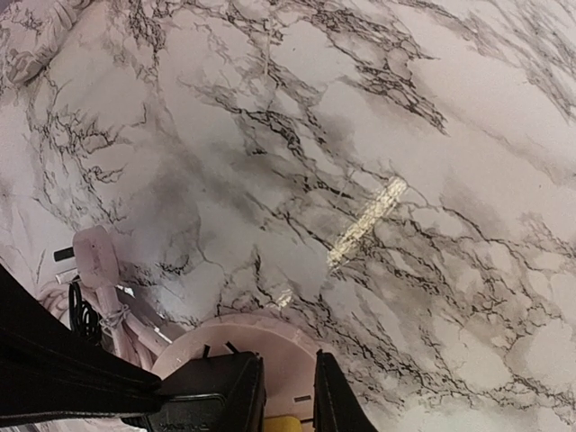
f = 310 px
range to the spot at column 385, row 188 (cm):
17
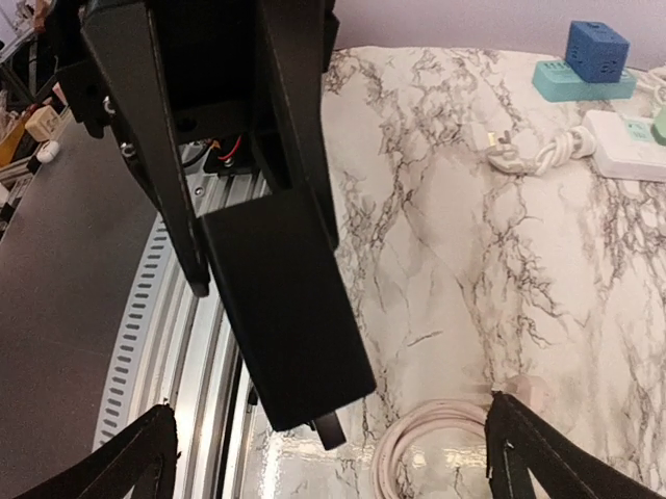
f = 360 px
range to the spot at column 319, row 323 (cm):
7
